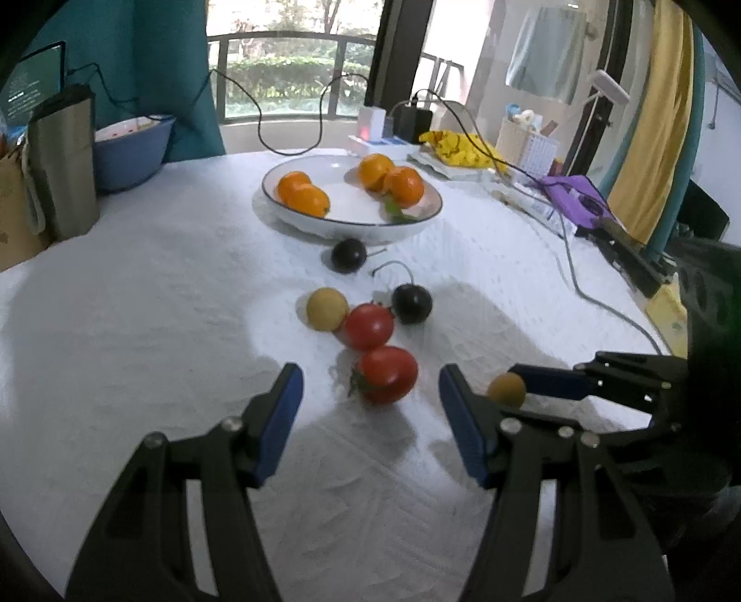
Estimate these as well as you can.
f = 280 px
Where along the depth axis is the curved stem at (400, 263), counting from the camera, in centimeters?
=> 23.1 cm
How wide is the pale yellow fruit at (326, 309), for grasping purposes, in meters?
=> 0.025 m
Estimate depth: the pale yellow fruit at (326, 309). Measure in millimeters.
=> 161 mm
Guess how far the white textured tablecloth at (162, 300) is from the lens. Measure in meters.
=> 0.159 m
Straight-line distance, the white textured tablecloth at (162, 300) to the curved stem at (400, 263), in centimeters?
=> 18.6 cm
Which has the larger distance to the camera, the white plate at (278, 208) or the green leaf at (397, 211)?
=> the green leaf
